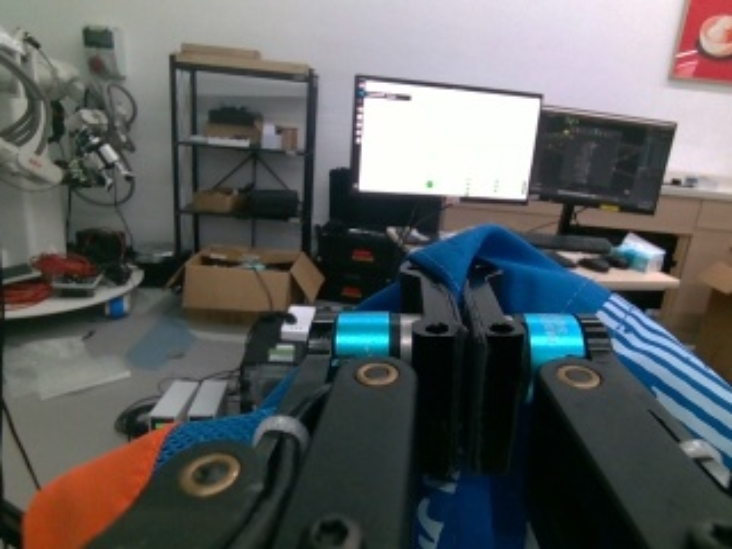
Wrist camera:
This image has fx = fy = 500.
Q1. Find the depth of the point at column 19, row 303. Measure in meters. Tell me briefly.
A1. It's 2.16 metres away.

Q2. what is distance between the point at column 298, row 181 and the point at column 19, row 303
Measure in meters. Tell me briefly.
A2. Looks like 1.50 metres.

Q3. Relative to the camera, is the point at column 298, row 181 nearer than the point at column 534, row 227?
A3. no

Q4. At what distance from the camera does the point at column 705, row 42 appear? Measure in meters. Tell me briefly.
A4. That's 2.70 metres.

